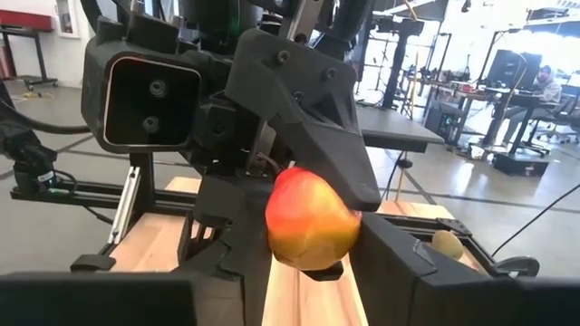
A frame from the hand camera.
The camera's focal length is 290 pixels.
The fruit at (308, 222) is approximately 3 centimetres in width.
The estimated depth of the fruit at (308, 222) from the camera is 8 centimetres.
